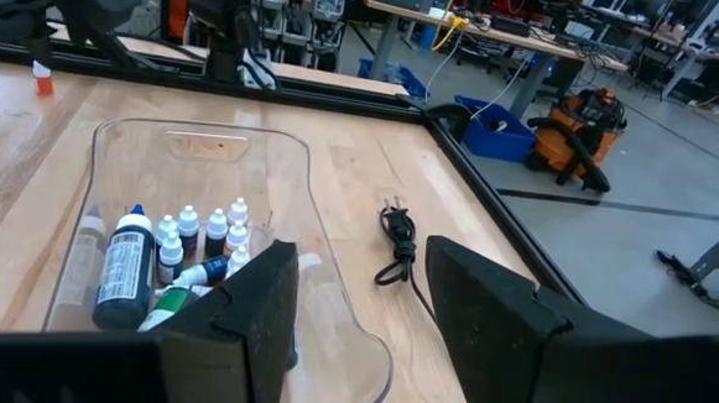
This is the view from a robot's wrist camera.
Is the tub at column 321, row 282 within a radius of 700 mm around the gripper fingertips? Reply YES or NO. YES
